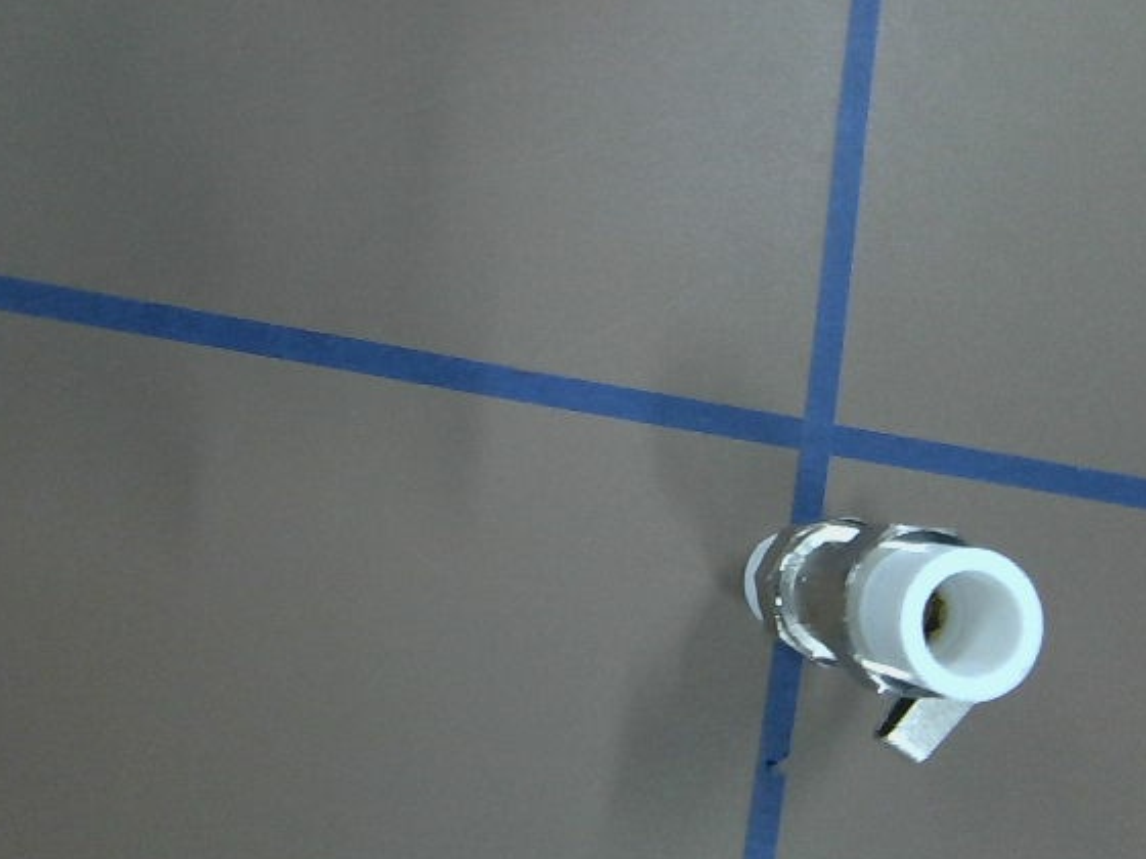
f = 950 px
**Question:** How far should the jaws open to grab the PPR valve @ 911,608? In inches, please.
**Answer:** 1.7 in

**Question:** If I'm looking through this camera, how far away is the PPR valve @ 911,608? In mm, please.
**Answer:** Close to 207 mm.

